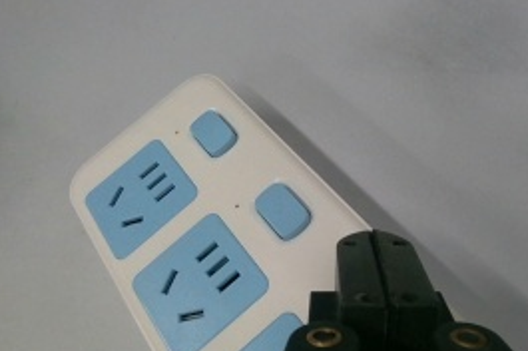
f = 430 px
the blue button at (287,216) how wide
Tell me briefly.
Roughly 12 mm.
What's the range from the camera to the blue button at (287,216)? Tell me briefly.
I'd estimate 127 mm.
